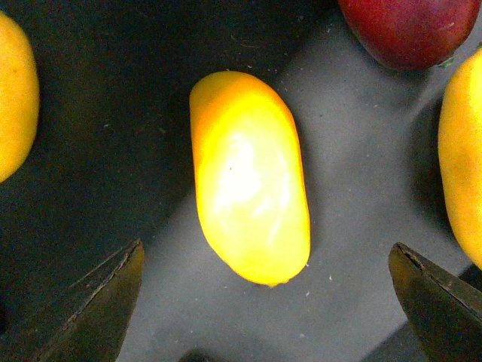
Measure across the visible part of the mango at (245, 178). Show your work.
Real span: about 5.5 cm
Edge pixels: (195, 186), (303, 171)
Apparent span = sqrt((303 - 195)^2 + (186 - 171)^2) = 109 px
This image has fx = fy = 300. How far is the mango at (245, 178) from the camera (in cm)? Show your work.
Depth = focal length * real span / apparent span = 300 * 5.5 / 109 = 15.1 cm
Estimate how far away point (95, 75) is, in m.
0.207
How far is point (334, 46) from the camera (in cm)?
17.9
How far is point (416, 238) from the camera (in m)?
0.177
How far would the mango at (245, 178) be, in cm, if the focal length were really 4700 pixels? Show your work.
Depth = focal length * real span / apparent span = 4700 * 5.5 / 109 = 237.2 cm
